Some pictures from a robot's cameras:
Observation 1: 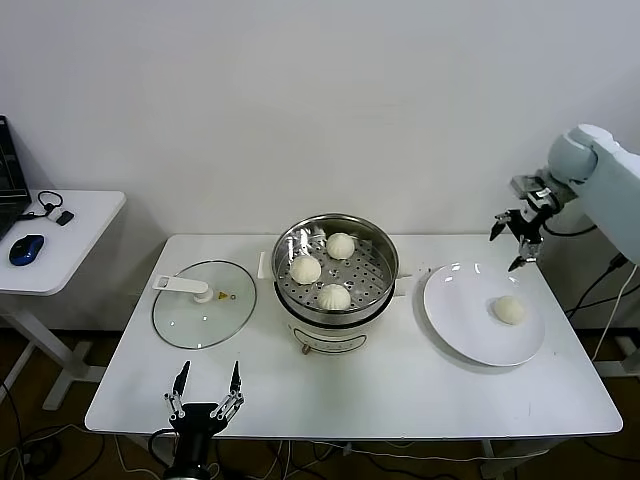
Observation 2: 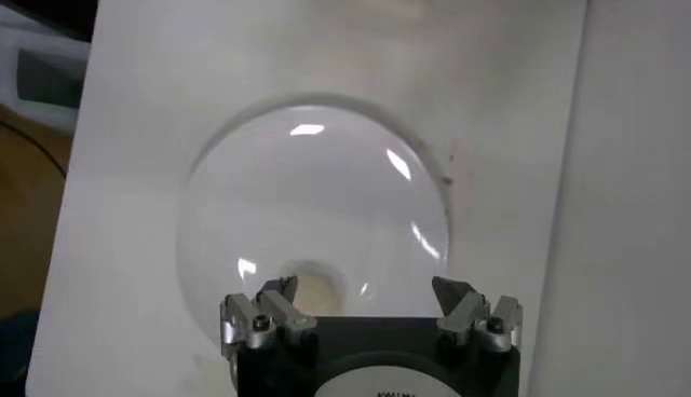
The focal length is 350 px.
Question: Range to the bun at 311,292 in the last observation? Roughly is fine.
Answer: around 42 centimeters

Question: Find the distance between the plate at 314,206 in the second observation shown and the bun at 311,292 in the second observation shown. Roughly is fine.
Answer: around 10 centimeters

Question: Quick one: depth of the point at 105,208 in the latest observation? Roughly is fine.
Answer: around 40 centimeters

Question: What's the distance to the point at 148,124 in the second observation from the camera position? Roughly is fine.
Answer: around 41 centimeters

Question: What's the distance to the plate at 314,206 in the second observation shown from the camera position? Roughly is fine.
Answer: around 42 centimeters

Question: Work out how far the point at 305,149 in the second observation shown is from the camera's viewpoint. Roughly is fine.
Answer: around 41 centimeters

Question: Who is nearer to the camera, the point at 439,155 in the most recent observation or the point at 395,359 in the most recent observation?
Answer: the point at 395,359 in the most recent observation

